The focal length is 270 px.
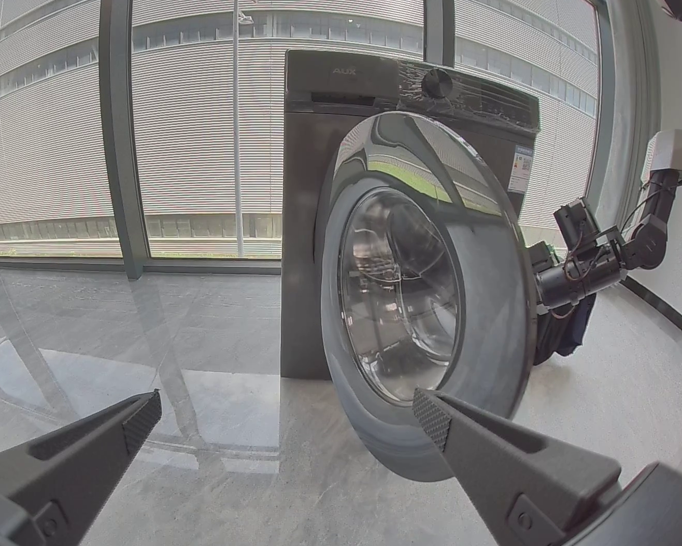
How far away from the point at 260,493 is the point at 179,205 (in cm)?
126.7

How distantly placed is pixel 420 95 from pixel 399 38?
36.11 inches

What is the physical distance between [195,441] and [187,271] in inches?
37.73

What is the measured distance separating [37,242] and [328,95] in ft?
6.495

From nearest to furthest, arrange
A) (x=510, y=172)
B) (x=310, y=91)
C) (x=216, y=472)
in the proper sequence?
(x=310, y=91), (x=216, y=472), (x=510, y=172)

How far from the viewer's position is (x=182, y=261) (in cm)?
128.2

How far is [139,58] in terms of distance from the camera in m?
0.794

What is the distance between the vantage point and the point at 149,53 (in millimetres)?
796

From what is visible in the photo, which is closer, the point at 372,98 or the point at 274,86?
the point at 372,98

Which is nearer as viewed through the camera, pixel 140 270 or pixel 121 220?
pixel 121 220

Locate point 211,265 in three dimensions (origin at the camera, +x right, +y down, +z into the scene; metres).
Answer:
(-0.663, -0.033, 1.286)

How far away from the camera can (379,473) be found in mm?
570

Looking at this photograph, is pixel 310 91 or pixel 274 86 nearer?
pixel 310 91

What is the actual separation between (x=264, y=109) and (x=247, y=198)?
43.2 centimetres

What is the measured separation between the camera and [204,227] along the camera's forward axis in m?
1.260

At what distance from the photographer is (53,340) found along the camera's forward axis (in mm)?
654

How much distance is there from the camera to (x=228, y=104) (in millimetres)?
1007

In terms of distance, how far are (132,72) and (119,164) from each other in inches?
18.41

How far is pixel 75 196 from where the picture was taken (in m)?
0.985

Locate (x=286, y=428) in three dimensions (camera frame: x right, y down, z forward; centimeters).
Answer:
(-12.6, 40.7, 64.2)

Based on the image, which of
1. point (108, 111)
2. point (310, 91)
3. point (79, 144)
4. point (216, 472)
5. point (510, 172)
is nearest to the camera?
point (310, 91)

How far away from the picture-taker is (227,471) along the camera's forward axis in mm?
503

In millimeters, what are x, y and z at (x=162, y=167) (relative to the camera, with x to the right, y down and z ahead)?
(-850, -522, 1068)
